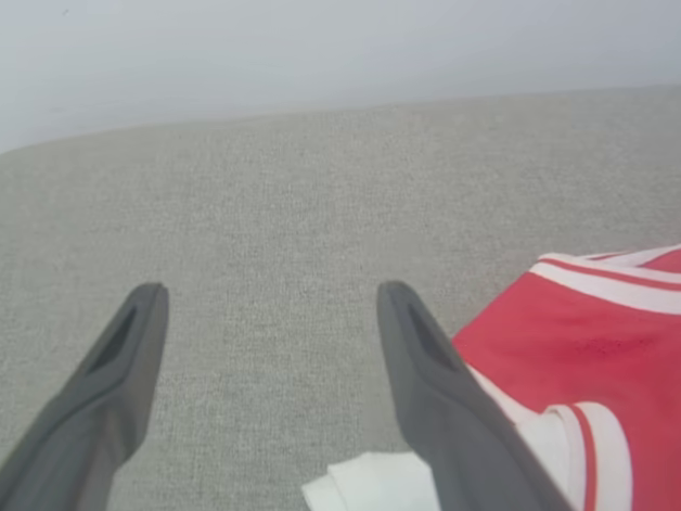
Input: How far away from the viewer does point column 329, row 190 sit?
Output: Around 0.355 m
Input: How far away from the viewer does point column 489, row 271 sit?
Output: Around 0.293 m
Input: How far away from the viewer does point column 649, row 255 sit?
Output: Around 0.285 m
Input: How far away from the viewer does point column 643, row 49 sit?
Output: Around 0.612 m
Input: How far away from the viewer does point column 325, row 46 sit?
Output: Around 0.585 m
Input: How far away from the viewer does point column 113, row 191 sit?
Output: Around 0.376 m
